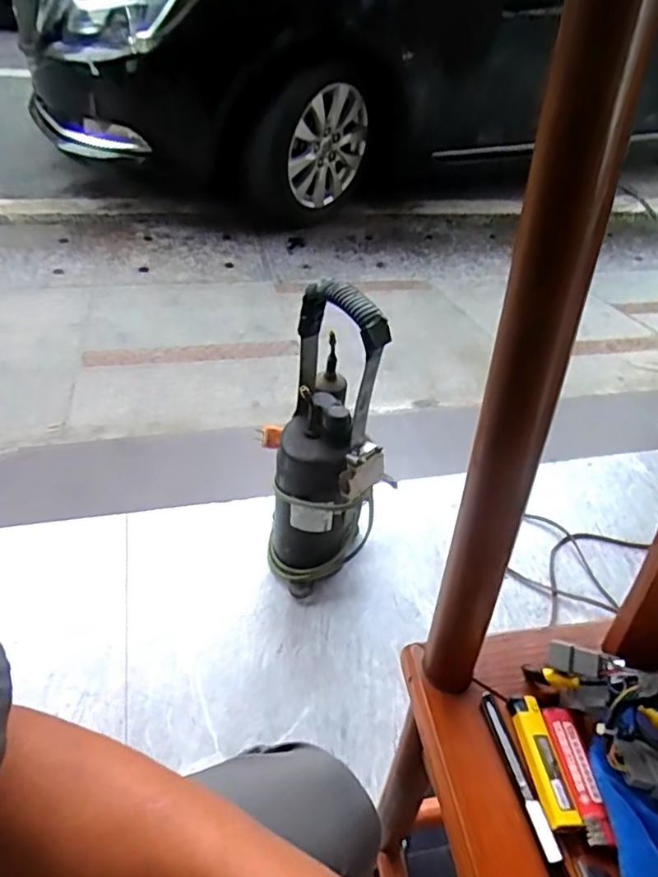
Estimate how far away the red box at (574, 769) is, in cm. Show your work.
Edge pixels: (554, 708), (602, 846)
Real size: about 9.5 cm
Size in the image = sqrt((602 - 554)^2 + (846 - 708)^2) = 146 px
Focal length: about 590 px
Distance = focal length * real size / size in the image = 590 * 9.5 / 146 = 38.4 cm
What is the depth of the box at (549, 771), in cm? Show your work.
Edge pixels: (518, 697), (567, 829)
Real size: about 9.1 cm
Size in the image = sqrt((567 - 518)^2 + (829 - 697)^2) = 141 px
Distance = focal length * real size / size in the image = 590 * 9.1 / 141 = 38.1 cm
